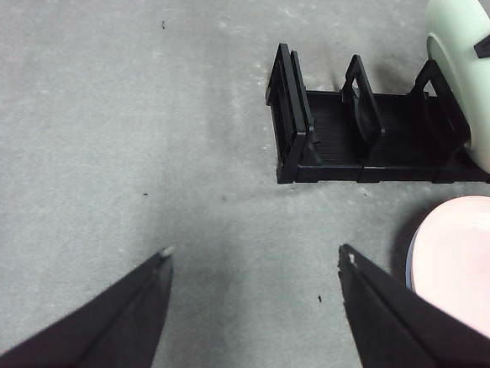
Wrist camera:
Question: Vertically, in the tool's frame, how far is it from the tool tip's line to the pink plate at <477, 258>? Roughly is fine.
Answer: 14cm down

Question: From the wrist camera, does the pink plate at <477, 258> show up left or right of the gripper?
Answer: Right

